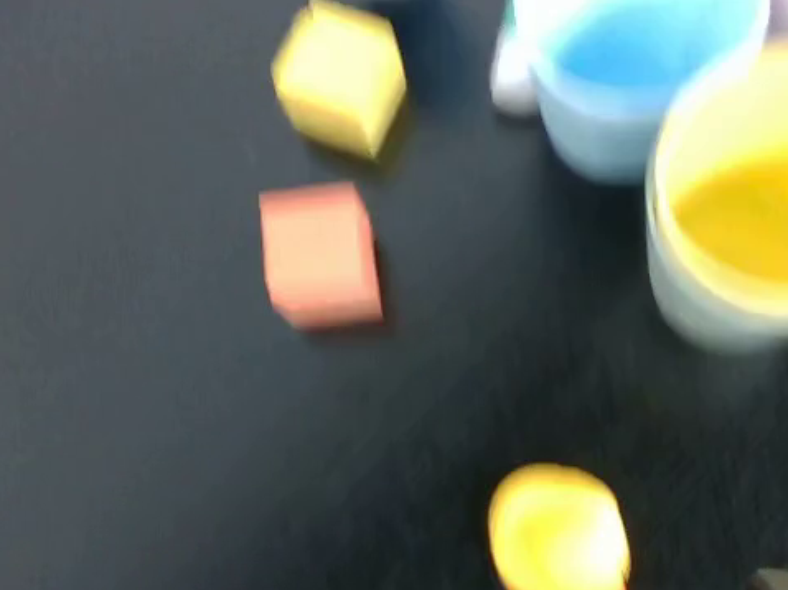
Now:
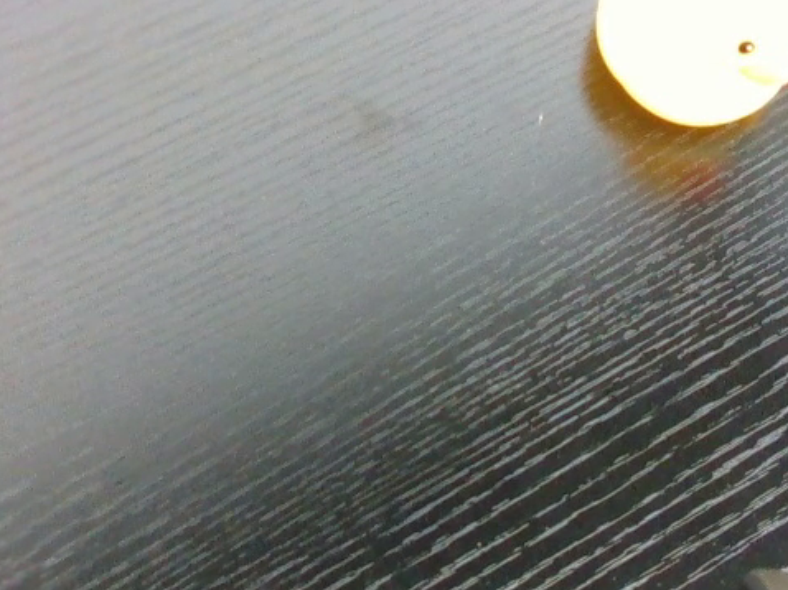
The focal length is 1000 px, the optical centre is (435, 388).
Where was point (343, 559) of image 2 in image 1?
out of view
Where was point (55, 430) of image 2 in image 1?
out of view
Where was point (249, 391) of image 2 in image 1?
out of view
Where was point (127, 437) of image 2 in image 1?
out of view
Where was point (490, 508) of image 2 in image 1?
out of view
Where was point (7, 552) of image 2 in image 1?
out of view
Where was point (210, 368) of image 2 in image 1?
out of view
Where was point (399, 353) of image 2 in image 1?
out of view
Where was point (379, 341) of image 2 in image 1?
out of view
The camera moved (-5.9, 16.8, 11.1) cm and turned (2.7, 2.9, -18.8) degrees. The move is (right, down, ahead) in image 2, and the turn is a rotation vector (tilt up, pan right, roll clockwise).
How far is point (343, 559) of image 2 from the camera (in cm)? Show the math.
Match in image 1: out of view, so can't triangulate
Estimated depth ~ 21.4 cm
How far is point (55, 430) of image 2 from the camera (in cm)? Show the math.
Match in image 1: out of view, so can't triangulate
Estimated depth ~ 22.2 cm
